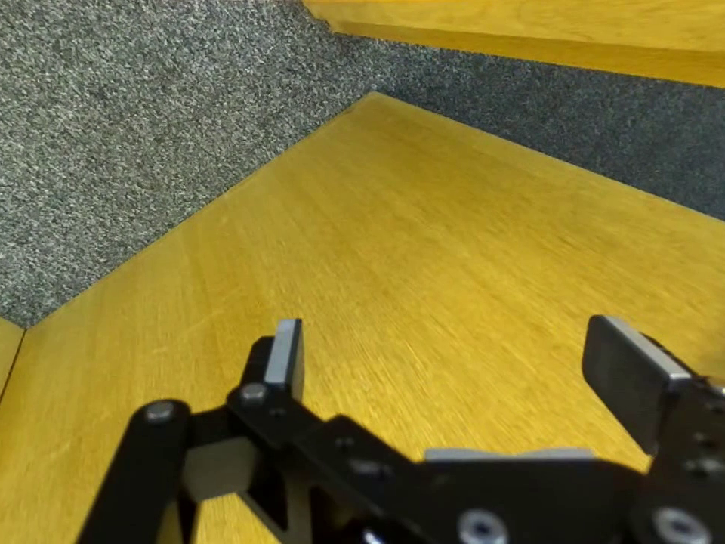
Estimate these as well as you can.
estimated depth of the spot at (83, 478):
62.7 cm
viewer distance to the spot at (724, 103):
153.2 cm
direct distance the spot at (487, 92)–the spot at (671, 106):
59.7 cm
